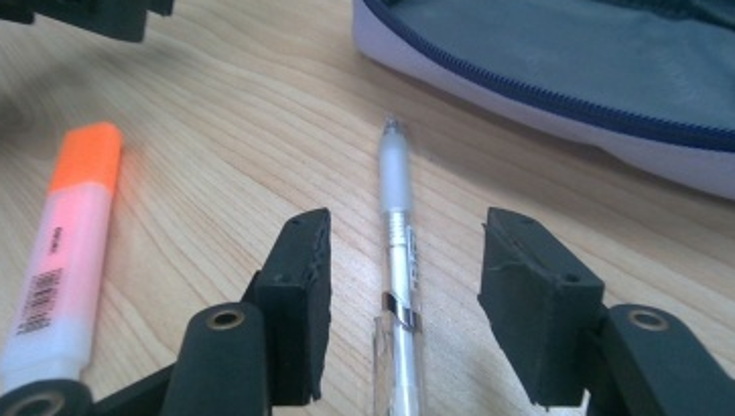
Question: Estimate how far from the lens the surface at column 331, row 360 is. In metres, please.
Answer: About 0.132 m

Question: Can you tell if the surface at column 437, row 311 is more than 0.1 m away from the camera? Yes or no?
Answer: Yes

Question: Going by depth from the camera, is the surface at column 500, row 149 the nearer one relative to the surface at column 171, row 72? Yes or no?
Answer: Yes

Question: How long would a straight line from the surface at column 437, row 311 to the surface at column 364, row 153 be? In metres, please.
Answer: About 0.078 m

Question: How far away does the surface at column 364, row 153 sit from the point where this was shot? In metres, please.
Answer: About 0.186 m

